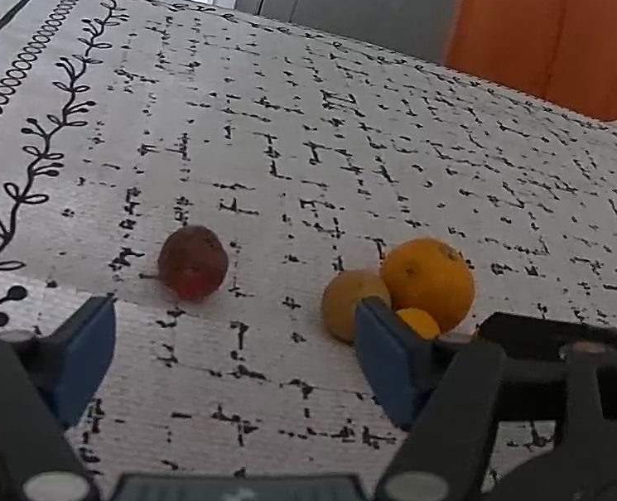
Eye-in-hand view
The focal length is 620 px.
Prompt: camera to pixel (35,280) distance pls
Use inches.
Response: 7.5 inches

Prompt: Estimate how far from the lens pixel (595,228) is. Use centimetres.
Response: 37.8 centimetres

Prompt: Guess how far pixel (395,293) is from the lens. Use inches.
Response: 9.2 inches

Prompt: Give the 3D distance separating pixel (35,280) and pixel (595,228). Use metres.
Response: 0.338 metres

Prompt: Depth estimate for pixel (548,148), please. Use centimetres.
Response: 46.5 centimetres

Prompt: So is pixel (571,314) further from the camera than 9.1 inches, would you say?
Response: yep

